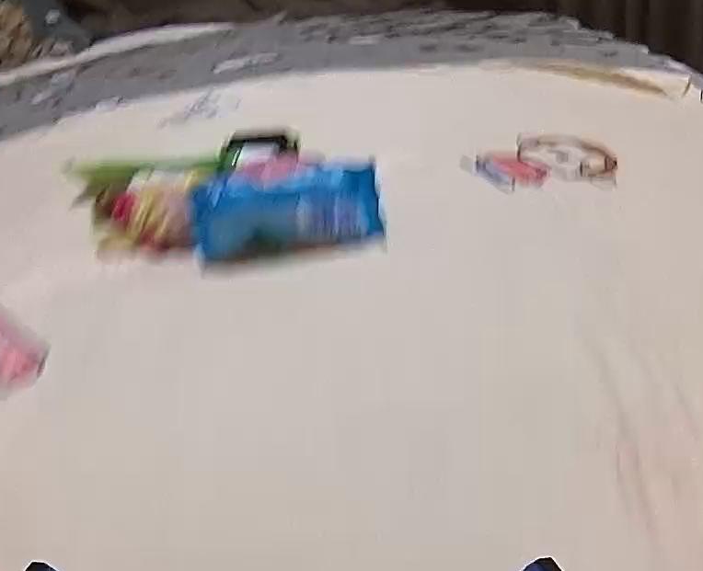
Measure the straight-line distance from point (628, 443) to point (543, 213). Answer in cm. roughly 17.3 centimeters
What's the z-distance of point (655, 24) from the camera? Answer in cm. roughly 144.9 centimeters
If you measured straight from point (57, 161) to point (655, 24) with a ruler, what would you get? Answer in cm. roughly 170.6 centimeters
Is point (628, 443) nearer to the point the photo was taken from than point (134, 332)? yep
